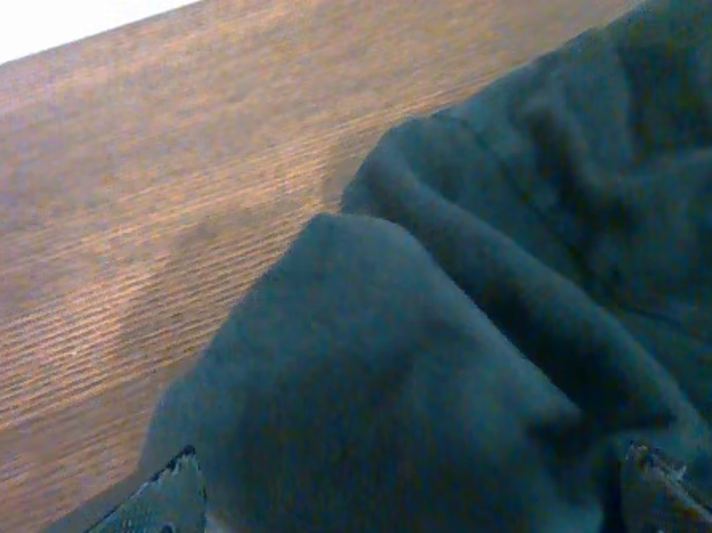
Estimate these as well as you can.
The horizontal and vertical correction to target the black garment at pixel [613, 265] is 2.4 inches right and 0.4 inches up.
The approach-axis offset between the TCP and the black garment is 2.9 inches.
